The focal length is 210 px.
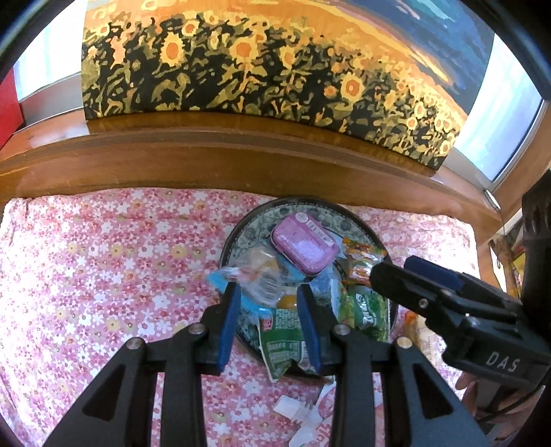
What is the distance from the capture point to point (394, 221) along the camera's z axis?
0.24 metres

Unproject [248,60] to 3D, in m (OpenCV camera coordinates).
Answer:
(-0.016, -0.151, 0.136)

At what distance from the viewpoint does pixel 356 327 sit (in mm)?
136

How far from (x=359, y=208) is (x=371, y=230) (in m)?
0.03

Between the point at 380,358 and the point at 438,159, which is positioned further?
the point at 438,159

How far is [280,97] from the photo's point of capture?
168mm

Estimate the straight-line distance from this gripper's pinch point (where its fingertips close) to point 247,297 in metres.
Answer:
0.02

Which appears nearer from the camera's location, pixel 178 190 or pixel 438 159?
pixel 178 190

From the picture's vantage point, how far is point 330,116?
0.19m

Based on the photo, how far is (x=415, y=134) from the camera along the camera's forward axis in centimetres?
20.4

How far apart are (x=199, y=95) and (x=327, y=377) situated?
0.26 metres

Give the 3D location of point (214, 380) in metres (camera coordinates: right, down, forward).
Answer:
(-0.038, 0.106, 0.123)

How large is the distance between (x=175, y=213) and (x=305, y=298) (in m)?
0.14

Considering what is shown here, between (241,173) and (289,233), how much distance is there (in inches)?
2.74

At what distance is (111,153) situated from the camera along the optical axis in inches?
5.60

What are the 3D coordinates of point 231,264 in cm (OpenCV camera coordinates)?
(-2.9, 2.4, 17.0)

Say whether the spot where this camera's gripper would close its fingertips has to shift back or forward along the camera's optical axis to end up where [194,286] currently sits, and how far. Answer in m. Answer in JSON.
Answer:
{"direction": "forward", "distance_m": 0.027}

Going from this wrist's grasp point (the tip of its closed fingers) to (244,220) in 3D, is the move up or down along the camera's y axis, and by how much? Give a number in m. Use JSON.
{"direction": "up", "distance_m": 0.048}

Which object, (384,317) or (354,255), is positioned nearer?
(384,317)

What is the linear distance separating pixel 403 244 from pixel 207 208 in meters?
0.24

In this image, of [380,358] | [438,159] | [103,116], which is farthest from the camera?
[438,159]

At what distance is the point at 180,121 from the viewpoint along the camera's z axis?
0.16 m

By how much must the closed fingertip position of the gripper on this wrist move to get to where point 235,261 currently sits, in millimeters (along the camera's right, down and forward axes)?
(-26, -12, 43)

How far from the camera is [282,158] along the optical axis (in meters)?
0.18

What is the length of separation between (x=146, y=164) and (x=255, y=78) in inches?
4.91

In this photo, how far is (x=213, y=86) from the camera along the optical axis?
0.495 ft

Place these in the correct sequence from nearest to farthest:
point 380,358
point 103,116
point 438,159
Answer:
1. point 380,358
2. point 103,116
3. point 438,159
